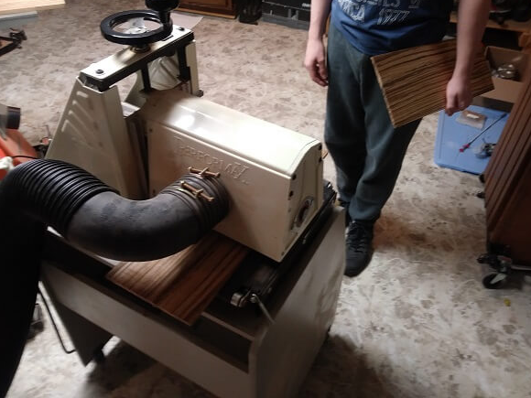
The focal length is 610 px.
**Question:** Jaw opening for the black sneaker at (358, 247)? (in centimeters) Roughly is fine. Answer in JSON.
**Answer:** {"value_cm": 9}

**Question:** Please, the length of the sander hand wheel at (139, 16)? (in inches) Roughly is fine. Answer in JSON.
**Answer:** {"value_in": 7}

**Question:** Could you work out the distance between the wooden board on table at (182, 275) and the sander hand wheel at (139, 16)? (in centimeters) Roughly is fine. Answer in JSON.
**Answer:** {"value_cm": 61}

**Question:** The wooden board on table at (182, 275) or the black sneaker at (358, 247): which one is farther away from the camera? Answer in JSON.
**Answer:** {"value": "black sneaker"}

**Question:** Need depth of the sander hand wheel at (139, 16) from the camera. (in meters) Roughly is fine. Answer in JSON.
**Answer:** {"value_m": 1.41}

